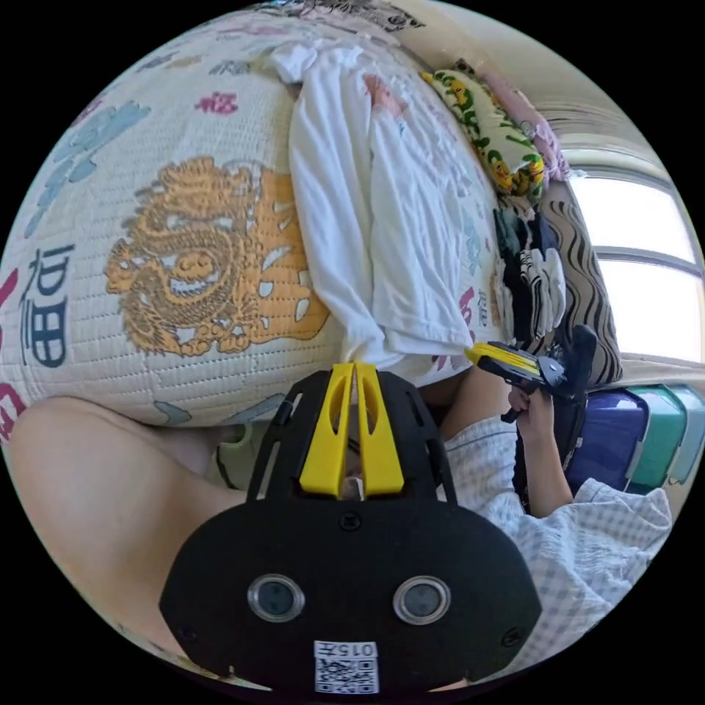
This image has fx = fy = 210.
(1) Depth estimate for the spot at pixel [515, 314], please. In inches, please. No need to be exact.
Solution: 32 in
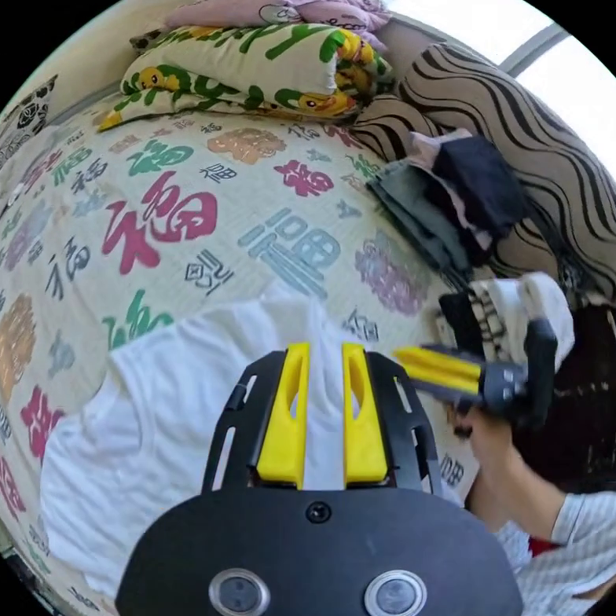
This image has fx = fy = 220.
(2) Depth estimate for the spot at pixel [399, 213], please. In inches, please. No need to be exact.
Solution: 22 in
